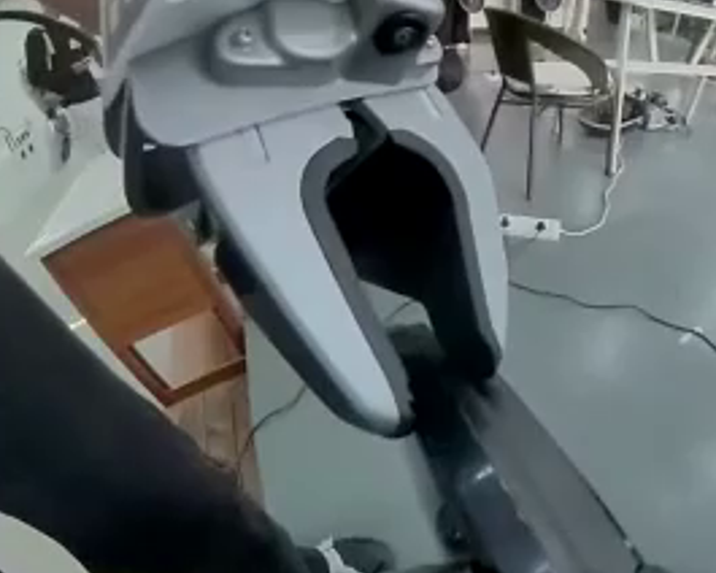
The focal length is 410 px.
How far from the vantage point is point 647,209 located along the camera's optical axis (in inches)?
54.12

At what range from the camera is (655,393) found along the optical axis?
791mm

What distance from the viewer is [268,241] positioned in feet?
0.38

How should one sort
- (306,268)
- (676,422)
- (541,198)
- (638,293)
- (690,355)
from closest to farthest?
1. (306,268)
2. (676,422)
3. (690,355)
4. (638,293)
5. (541,198)

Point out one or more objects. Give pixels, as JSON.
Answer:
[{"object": "door", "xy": [522, 504]}]

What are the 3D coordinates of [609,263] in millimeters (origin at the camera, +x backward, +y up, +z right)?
(-1189, 108, 808)

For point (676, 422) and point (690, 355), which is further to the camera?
point (690, 355)

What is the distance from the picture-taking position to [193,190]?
115 mm

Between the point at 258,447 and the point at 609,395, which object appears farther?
the point at 258,447

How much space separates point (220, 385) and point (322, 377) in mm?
1261

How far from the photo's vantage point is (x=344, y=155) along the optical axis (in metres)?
0.13

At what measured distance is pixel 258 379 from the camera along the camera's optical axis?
3.775 feet

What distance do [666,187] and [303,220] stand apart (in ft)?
6.39

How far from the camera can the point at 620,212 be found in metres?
1.39

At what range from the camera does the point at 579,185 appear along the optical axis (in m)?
1.58

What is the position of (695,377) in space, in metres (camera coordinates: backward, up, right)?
(-0.780, -0.211, 0.848)

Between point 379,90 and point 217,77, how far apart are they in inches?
2.05

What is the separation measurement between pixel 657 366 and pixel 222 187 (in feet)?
3.62
